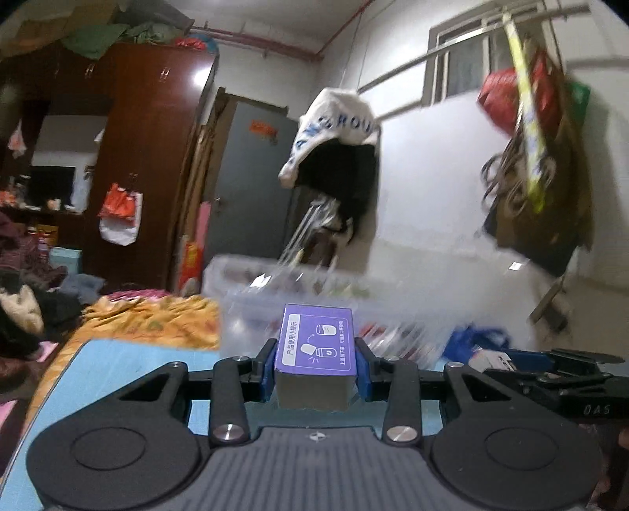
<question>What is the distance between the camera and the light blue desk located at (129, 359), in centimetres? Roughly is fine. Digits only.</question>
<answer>29</answer>
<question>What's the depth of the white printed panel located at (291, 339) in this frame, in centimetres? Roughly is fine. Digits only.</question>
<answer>14</answer>
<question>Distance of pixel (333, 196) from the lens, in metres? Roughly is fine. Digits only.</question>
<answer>1.38</answer>
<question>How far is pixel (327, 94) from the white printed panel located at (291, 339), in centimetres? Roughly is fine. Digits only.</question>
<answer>150</answer>
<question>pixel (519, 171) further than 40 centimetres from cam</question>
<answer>yes</answer>
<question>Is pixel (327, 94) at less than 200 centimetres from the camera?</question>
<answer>yes</answer>
